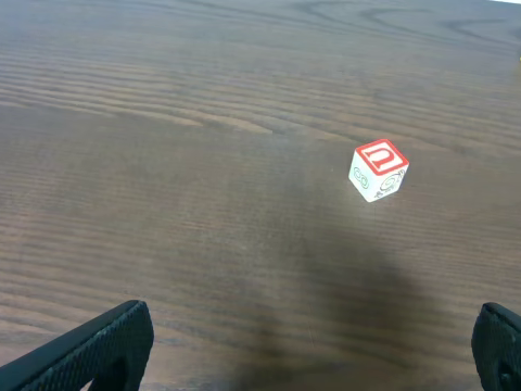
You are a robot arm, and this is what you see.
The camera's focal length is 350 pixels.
The depth of the block at (380, 163) is 252 millimeters.
I need to move sideways to line up with the block at (380, 163), and the move is 51 millimeters right.
